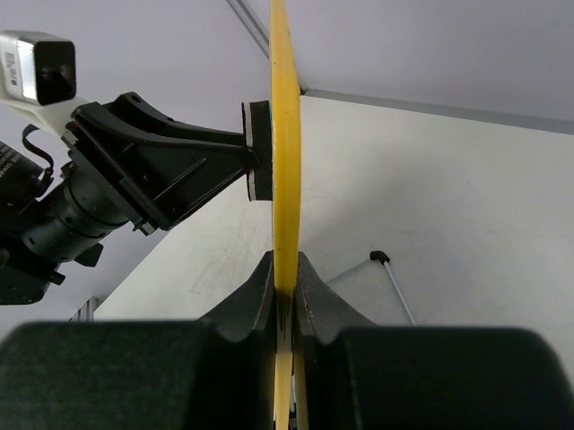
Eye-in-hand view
How far off is point <491, 209> from whoever took this picture in millimeters? Just the number.
371

Point <239, 219> farther than the eraser at <258, 150> by in millimeters? Just the number.
416

Quick one: point <32, 202> nearer the lens than point <291, 169>? Answer yes or no.
No.

I need to know: is point <87, 236> over 200 mm from the camera? Answer yes or no.
Yes.

